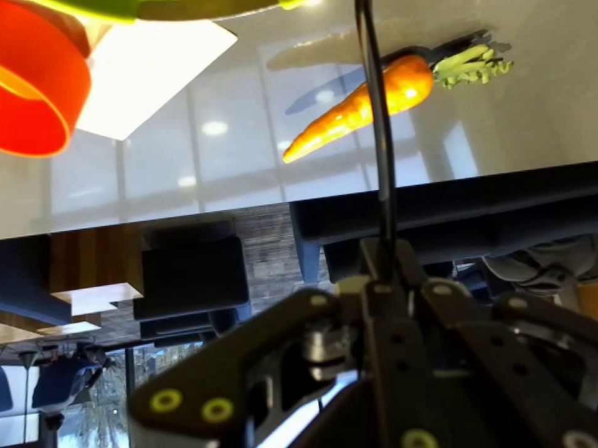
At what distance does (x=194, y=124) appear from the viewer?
1.367ft

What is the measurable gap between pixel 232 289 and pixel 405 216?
1.427 metres

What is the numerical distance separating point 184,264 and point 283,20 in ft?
9.185

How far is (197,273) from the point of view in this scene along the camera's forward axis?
2.961 meters

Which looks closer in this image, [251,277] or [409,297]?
[409,297]

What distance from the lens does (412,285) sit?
0.442 feet

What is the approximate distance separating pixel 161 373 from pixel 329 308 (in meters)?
0.043

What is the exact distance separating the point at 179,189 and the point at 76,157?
0.123 meters

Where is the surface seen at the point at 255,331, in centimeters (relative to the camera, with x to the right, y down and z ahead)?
(-1.0, 2.5, 10.6)

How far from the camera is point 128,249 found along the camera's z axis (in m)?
2.527

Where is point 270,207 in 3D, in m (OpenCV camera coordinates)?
(-0.198, -0.113, 3.126)

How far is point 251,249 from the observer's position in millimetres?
3944

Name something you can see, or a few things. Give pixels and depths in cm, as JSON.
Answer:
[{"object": "orange carrot", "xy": [415, 81], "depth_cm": 35.9}, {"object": "pale paper sheet", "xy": [156, 74], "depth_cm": 34.2}]

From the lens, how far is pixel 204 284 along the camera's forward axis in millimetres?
2920

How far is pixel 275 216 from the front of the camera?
3289 millimetres

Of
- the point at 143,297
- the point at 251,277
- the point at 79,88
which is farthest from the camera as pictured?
the point at 251,277

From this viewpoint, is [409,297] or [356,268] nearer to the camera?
[409,297]

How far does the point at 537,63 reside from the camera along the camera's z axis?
1.386ft
